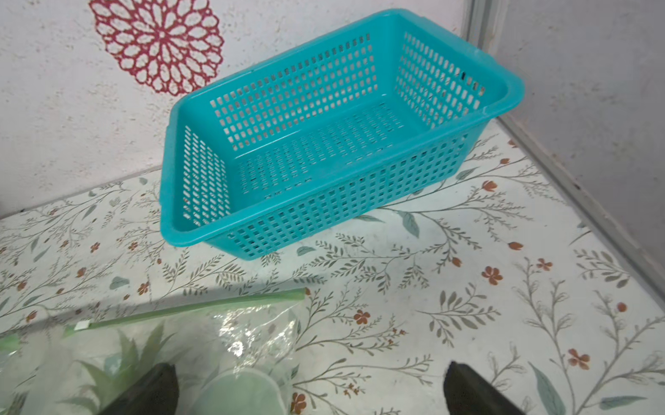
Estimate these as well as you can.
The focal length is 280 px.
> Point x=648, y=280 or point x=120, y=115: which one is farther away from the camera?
Point x=120, y=115
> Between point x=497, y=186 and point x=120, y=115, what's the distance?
584 millimeters
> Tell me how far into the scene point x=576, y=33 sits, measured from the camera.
335 millimeters
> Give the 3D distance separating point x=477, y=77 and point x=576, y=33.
131 millimeters
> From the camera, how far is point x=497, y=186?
335 millimeters
